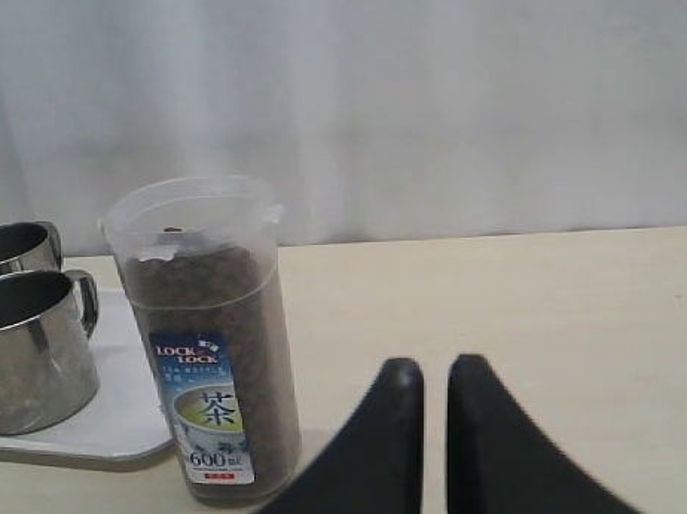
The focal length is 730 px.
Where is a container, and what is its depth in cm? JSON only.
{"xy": [192, 241], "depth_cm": 33.5}
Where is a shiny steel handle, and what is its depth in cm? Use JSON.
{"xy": [82, 280], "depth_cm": 53.3}
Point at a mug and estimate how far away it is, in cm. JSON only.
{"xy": [17, 332], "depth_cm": 45.7}
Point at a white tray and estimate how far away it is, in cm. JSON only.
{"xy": [119, 431], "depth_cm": 47.9}
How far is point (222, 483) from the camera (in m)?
0.40
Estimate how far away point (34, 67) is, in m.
0.66
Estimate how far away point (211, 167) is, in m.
0.70
